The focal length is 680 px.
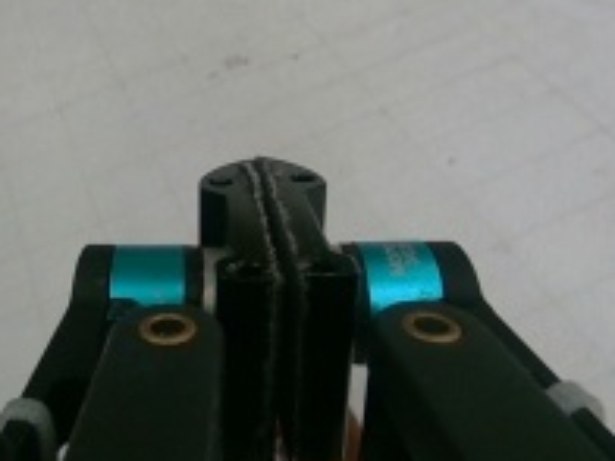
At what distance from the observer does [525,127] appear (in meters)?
0.211

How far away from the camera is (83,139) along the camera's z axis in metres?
0.219

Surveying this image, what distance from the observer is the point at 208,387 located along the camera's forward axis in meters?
0.061

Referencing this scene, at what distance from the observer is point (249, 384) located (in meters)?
0.080

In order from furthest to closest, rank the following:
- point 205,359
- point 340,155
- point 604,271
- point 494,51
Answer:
point 494,51 → point 340,155 → point 604,271 → point 205,359

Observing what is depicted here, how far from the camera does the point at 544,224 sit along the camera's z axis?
19.0 centimetres

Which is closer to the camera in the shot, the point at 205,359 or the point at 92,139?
the point at 205,359

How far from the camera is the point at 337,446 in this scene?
0.278 feet

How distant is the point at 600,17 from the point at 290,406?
0.206m

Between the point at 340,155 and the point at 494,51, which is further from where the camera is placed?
the point at 494,51

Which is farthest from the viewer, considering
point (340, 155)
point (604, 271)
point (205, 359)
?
point (340, 155)

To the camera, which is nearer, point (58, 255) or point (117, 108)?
point (58, 255)

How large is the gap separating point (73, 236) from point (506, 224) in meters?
0.120

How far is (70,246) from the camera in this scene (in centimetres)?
19.3

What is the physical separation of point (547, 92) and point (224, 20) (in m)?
0.115

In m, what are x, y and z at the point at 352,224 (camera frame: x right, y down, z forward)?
(0.012, -0.002, 0.192)

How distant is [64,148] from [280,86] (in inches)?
2.98

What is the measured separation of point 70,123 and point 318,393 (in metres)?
0.175

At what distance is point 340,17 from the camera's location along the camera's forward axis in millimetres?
250

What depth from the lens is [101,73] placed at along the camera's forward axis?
24.0cm

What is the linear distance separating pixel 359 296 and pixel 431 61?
0.167 m

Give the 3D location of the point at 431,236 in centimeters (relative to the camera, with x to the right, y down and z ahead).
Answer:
(3.1, 0.1, 18.8)

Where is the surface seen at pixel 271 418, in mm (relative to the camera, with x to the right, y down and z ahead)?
(-5, 22, 82)
